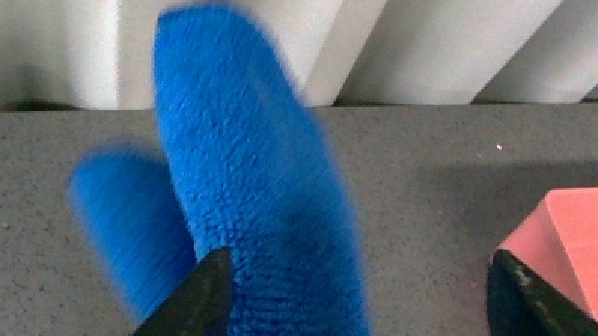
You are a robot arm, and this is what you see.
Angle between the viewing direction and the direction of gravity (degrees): 36 deg
